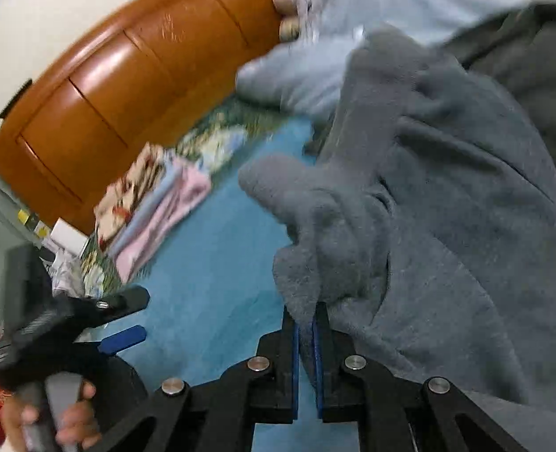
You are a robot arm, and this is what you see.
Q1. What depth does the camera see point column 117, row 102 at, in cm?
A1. Roughly 78.1 cm

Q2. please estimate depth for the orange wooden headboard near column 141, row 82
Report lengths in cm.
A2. Roughly 81.5 cm

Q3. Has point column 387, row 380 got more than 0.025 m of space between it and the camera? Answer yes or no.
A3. Yes

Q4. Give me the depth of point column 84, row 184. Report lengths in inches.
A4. Roughly 30.8 in

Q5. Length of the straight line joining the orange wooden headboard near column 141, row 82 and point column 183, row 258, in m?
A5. Roughly 0.760 m

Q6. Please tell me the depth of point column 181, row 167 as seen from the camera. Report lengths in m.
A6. Roughly 0.536 m

